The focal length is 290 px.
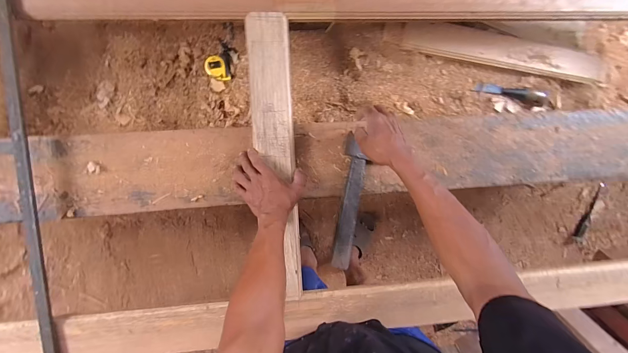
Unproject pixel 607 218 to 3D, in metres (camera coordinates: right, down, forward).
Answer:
(1.409, 0.203, 1.375)

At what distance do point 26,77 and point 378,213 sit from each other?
126.8 cm

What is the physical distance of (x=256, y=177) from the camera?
0.596 m

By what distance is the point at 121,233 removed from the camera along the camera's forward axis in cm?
125.1

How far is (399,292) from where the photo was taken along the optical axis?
68.5 centimetres

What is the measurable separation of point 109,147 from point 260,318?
506 millimetres

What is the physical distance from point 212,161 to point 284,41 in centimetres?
30.6

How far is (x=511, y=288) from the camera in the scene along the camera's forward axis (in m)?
0.354

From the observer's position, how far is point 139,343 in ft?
2.019

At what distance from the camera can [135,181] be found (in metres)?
0.632

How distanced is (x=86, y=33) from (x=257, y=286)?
0.788m

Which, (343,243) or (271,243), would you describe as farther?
(343,243)

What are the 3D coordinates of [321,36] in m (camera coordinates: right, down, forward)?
(0.019, -0.374, 0.765)

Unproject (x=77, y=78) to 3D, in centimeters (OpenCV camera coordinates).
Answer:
(-61.0, -25.4, 74.0)

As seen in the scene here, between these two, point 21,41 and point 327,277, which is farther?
point 327,277

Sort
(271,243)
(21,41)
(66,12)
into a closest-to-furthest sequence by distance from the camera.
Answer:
(271,243) < (66,12) < (21,41)

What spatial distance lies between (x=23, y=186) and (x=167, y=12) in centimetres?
44.9

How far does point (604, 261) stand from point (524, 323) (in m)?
1.625

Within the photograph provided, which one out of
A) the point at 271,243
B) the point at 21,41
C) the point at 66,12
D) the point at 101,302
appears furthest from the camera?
the point at 101,302

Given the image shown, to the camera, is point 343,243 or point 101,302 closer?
point 343,243

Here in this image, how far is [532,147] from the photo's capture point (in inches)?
28.24

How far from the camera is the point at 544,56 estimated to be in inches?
32.05

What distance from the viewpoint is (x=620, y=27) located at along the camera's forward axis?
1.070m
